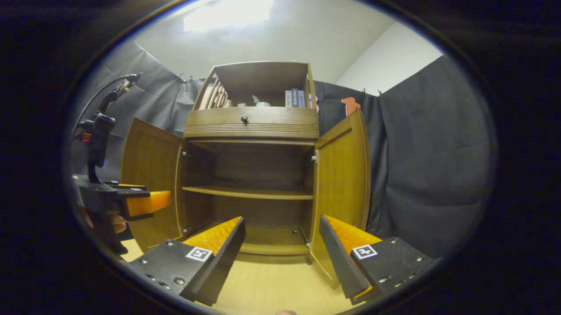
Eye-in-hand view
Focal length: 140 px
farther object (the point at <364, 169> | the point at <256, 225>) ... point at <256, 225>
sensor-to-point at <304, 157> distance (metres) ... 0.774
distance from camera to the point at <181, 148> (metres) ... 0.477
Euclidean distance the point at <324, 72> to the point at <304, 157> (metres) ... 2.471
the point at <290, 155> camera distance (metres) ... 0.851
